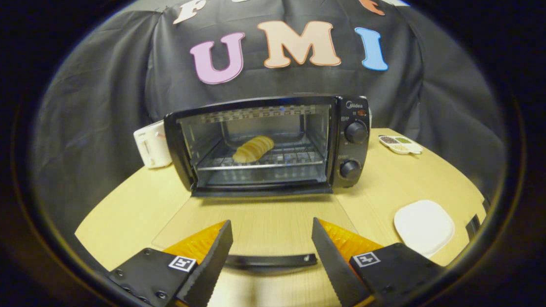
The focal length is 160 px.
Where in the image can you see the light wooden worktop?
[141,207]

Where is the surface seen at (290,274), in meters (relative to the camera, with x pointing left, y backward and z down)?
(-0.023, -0.145, 0.175)

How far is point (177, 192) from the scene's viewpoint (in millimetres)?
330

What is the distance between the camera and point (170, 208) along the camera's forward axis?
0.28 metres

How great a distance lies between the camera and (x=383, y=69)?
21.52 inches

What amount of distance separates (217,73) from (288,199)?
27.32 inches

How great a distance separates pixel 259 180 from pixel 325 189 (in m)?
0.12

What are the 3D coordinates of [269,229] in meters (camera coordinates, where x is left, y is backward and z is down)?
(0.006, -0.225, 0.136)

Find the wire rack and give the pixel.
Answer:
(298, 159)

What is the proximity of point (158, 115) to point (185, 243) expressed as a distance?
3.173 ft

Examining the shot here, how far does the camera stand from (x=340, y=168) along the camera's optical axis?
254mm

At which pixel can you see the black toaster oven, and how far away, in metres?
(348, 148), 0.236 metres

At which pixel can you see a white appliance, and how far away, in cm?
(152, 147), 42.1 cm

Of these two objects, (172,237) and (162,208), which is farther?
(162,208)

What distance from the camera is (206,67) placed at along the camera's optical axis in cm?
61.8

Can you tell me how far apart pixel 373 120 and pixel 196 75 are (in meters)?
0.92

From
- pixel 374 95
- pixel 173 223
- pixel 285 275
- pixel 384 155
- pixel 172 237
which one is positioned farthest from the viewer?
pixel 374 95

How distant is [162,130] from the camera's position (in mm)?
425

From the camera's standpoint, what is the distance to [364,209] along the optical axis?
0.786 ft

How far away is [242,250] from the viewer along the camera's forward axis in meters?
0.19

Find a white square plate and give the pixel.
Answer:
(423,227)

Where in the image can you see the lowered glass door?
(259, 222)

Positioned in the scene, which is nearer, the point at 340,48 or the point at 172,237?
the point at 172,237
